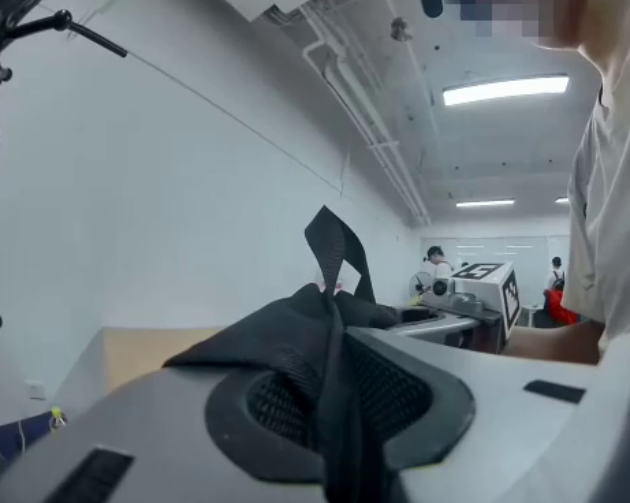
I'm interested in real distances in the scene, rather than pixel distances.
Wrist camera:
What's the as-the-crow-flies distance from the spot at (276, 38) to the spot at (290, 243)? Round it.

1.9 metres

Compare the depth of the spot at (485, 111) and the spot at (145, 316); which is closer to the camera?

the spot at (145, 316)

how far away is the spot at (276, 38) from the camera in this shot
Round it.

1.3 metres

